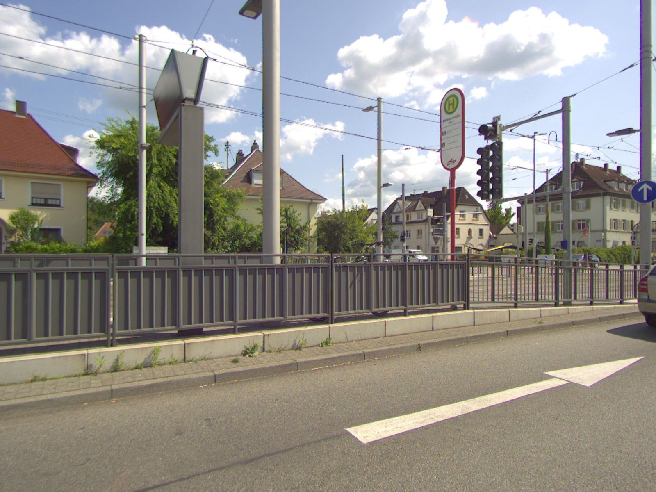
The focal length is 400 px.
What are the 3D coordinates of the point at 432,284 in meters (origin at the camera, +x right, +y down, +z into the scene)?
(1.76, 0.62, 6.94)

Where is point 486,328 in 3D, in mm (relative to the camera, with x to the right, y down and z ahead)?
(2581, 1300, 6747)

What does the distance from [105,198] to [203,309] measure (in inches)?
1075

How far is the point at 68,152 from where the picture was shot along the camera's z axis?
28660mm

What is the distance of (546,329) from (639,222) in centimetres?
7782

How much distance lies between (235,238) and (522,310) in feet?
74.4

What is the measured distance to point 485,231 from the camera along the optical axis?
76288 millimetres

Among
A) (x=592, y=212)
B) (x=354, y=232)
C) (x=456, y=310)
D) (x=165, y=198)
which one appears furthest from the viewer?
(x=592, y=212)

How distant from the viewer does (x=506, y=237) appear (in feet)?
246

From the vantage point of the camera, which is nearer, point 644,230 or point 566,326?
point 566,326

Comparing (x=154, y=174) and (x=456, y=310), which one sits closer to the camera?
(x=456, y=310)

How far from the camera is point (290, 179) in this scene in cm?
3735

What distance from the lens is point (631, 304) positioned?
24.2ft

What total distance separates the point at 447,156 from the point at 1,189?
92.3ft

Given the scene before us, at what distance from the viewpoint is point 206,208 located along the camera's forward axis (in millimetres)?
26745

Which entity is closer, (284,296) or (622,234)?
(284,296)

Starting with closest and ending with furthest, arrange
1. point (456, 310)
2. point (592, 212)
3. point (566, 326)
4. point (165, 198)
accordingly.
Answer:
point (456, 310) → point (566, 326) → point (165, 198) → point (592, 212)

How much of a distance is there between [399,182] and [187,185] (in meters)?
34.6

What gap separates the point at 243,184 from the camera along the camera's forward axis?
94.0 ft

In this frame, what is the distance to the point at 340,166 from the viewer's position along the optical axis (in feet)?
150

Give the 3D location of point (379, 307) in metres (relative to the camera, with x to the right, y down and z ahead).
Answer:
(0.78, 0.92, 6.29)

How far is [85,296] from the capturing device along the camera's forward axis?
4114mm

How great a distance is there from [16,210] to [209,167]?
11.2 meters
